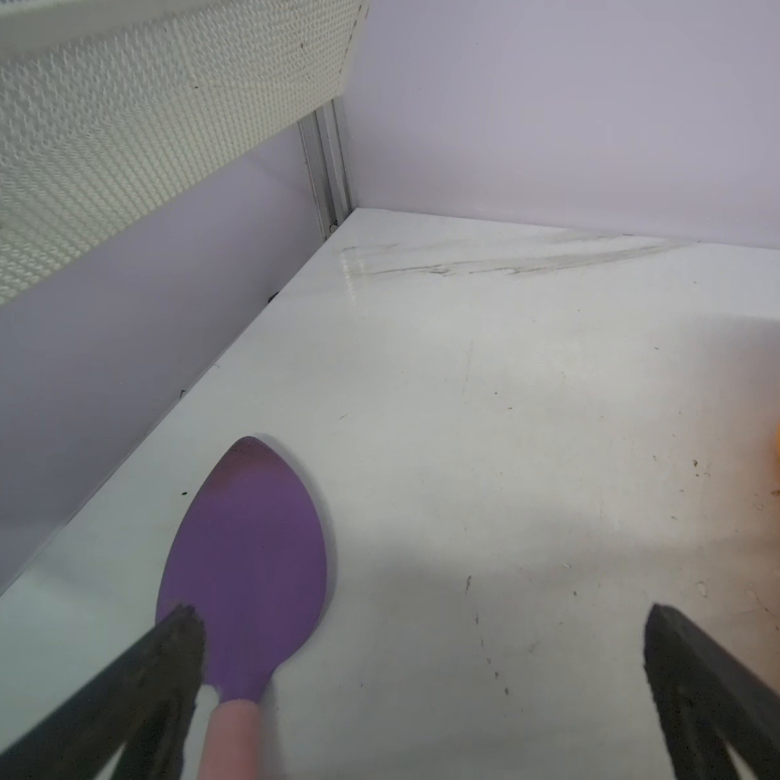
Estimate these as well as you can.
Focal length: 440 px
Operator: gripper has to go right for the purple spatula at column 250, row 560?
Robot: No
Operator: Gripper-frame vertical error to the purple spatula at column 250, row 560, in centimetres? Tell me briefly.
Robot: It's 6.5 centimetres down.
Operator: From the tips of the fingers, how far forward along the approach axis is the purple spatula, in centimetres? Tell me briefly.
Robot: 8.1 centimetres ahead.
